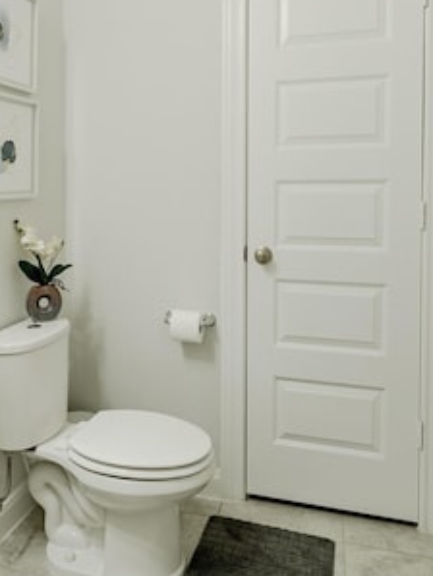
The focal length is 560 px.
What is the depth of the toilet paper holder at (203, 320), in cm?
209.0
